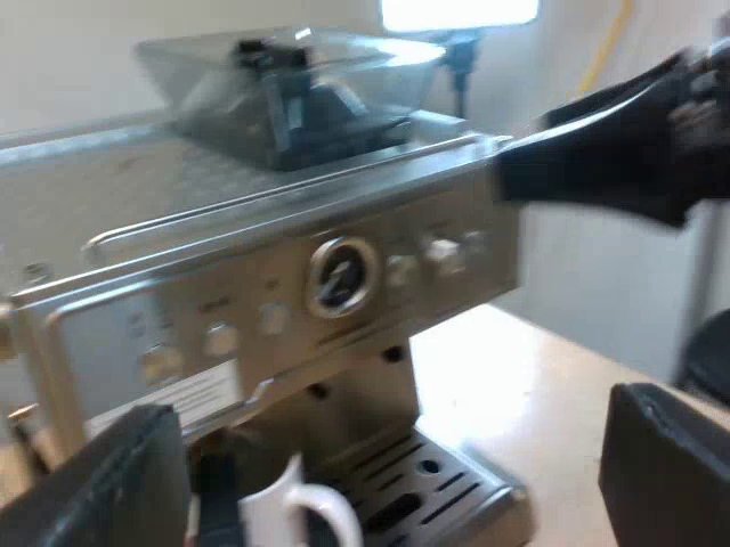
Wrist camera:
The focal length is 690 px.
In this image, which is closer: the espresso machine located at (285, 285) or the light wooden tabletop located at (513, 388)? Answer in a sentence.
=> The nearer one is the espresso machine.
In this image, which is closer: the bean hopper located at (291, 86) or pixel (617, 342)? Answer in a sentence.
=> The nearer one is the bean hopper located at (291, 86).
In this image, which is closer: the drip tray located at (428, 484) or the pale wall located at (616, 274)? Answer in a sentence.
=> The nearer one is the drip tray.
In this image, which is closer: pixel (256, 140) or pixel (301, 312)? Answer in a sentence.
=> The nearer one is pixel (301, 312).
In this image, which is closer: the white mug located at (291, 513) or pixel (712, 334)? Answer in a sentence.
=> The nearer one is the white mug located at (291, 513).
